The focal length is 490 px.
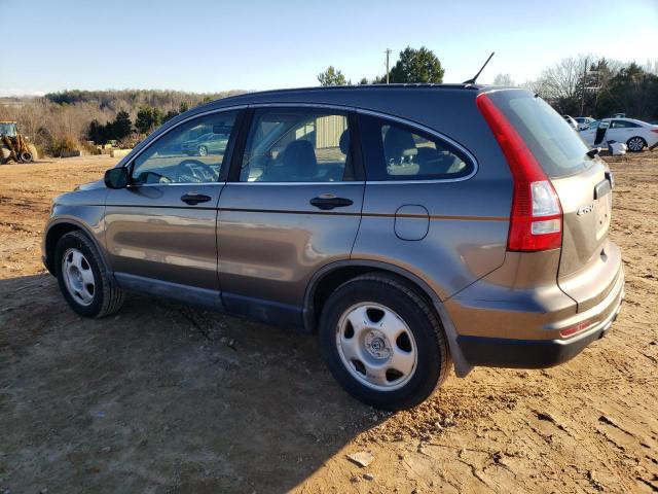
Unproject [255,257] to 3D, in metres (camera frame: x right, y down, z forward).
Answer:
(-0.49, 0.07, 3.25)

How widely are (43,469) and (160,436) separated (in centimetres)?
59

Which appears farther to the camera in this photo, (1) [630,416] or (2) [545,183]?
(1) [630,416]

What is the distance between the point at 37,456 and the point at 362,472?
1762mm

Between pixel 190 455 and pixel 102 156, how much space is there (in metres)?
32.6

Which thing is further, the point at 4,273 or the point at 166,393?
the point at 4,273

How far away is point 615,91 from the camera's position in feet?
155

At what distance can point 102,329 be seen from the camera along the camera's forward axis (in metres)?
4.20

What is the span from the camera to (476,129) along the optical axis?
8.35 ft

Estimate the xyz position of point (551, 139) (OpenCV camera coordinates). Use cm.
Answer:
(127, -61, 277)

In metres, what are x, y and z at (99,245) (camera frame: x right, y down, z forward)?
(-1.96, -0.01, 4.15)

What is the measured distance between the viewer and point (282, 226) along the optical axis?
3066 mm

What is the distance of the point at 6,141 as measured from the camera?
81.6ft

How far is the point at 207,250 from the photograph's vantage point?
137 inches

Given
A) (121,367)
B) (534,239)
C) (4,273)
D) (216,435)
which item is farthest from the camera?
(4,273)

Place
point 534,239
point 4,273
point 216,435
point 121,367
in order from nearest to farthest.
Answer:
point 534,239 → point 216,435 → point 121,367 → point 4,273

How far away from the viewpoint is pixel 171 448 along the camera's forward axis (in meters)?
2.69

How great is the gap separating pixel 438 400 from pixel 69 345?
115 inches

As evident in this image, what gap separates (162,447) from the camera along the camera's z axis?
106 inches

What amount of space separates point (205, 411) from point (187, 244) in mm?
1209

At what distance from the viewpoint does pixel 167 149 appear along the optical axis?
3.81 meters

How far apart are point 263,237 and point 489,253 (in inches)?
56.6

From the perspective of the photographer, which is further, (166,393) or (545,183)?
(166,393)
